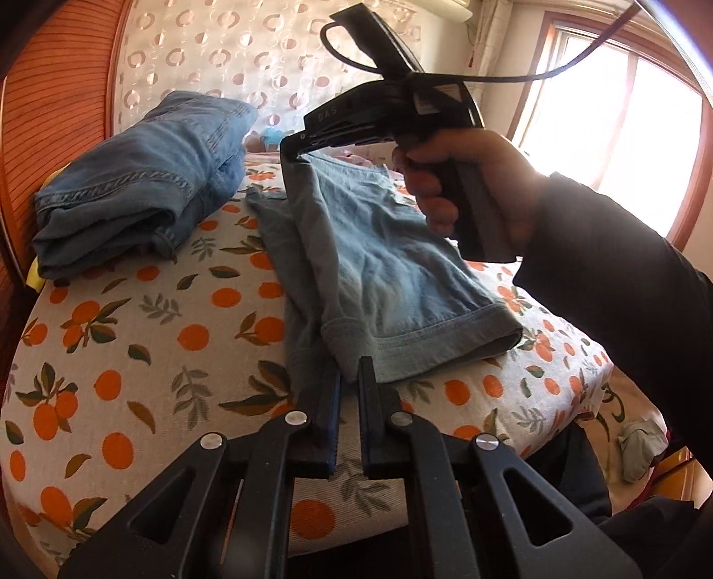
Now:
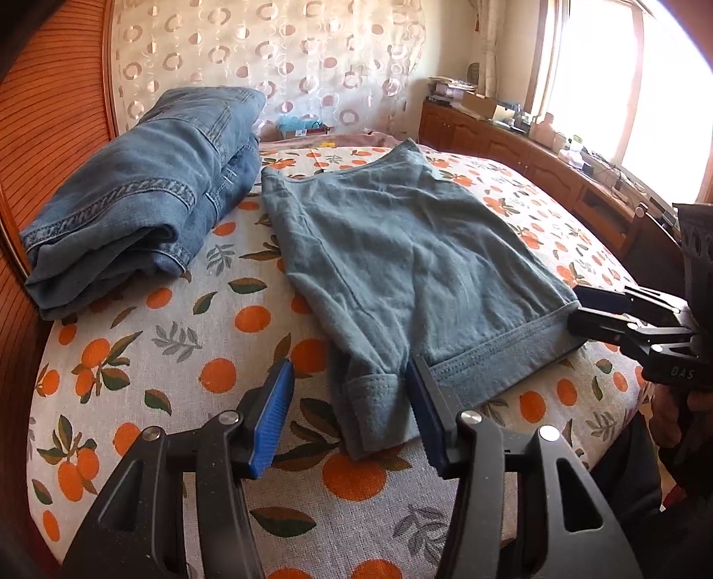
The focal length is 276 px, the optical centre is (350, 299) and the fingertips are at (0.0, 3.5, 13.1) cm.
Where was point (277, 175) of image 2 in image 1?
[258, 186]
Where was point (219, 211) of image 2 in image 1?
[206, 209]
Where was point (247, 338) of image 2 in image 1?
[220, 312]
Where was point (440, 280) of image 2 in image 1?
[384, 280]
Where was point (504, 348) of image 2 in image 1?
[434, 335]
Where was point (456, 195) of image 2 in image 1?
[411, 217]
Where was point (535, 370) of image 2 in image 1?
[463, 354]
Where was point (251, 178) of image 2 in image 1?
[235, 185]
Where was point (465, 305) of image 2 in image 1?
[404, 301]
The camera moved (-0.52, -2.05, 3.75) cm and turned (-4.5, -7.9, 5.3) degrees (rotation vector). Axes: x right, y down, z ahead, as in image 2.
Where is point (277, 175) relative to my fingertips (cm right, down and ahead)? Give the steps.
Same point in image 1: (258, 186)
Lens distortion: too large to triangulate
Depth by eye ≈ 24.9 cm
Right of the camera ≈ -7.3 cm
Down from the camera ≈ -12.4 cm
From the fingertips = (right, down, depth) - fingertips = (-7.3, -12.4, 24.9) - (0.0, 3.5, 13.1) = (-7.3, -15.9, 11.8) cm
Is that point where the fingertips would close? no
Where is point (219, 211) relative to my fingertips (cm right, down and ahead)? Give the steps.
Same point in image 1: (206, 209)
Lens distortion: too large to triangulate
Depth by eye ≈ 21.2 cm
Right of the camera ≈ -11.3 cm
Down from the camera ≈ -7.6 cm
From the fingertips = (right, down, depth) - fingertips = (-11.3, -7.6, 21.2) - (0.0, 3.5, 13.1) = (-11.3, -11.1, 8.1) cm
Is that point where the fingertips would close? no
